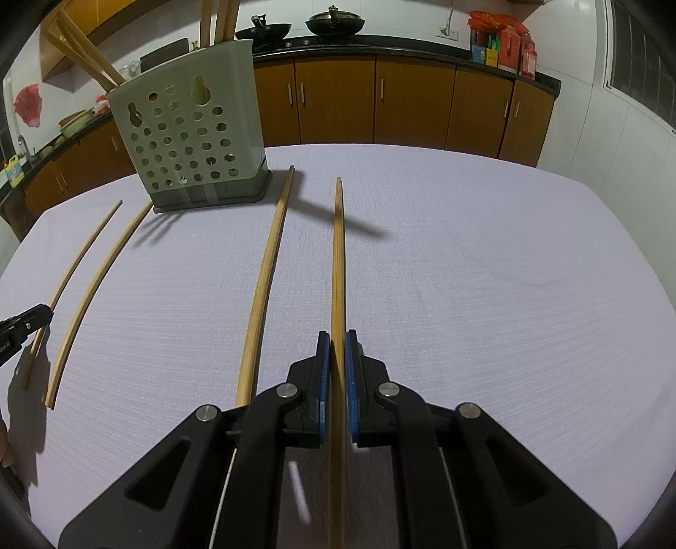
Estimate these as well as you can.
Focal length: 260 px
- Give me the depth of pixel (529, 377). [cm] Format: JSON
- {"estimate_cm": 11.5}
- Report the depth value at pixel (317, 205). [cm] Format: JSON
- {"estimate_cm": 22.1}
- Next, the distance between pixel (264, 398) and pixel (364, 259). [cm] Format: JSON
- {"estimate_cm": 12.3}
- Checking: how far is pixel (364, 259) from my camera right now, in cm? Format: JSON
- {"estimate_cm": 17.8}
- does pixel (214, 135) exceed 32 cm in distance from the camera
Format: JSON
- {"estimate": false}
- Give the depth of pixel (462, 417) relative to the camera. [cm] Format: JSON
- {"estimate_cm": 6.2}
